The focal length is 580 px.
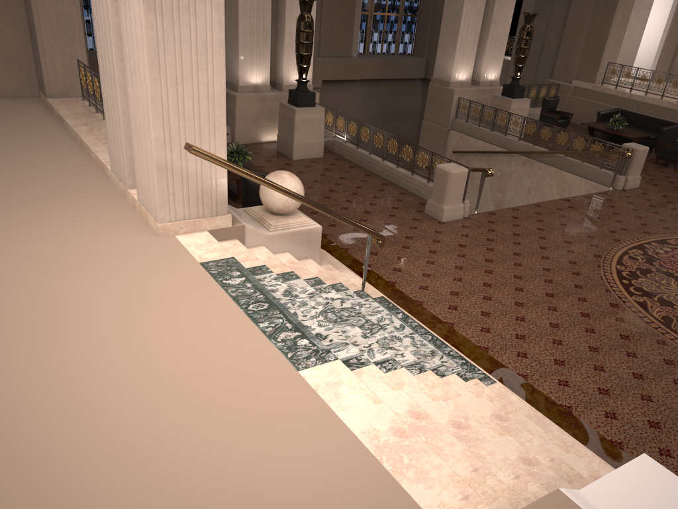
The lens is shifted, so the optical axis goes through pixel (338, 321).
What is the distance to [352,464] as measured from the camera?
10.6 ft

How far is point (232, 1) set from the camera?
11292 millimetres

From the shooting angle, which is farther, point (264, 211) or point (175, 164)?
point (264, 211)

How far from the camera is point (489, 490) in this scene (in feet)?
10.9

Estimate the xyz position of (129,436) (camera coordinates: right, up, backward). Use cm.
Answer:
(-117, -64, -326)

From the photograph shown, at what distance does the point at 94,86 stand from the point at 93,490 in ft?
25.1

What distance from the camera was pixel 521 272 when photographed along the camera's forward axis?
7.90 m

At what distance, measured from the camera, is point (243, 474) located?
3096 mm

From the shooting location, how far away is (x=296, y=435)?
3.38 meters

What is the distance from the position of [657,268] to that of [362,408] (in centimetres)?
667

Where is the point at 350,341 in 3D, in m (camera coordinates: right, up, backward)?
(0.09, -0.16, -4.77)

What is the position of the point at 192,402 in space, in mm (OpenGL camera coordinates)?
(-894, -494, -3555)

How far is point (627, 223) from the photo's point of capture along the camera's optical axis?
9939 mm

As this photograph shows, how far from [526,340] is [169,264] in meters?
3.82

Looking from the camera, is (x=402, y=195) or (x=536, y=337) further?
(x=402, y=195)

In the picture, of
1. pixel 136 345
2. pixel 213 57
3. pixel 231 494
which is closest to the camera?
pixel 231 494

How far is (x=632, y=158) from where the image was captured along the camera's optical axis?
11.4 m

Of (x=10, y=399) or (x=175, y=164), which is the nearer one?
(x=10, y=399)

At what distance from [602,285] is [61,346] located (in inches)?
261

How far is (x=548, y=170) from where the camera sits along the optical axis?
42.1 feet

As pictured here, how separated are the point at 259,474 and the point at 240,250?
10.3 ft

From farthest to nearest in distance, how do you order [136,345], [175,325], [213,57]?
[213,57], [175,325], [136,345]

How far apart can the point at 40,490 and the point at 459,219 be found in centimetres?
778
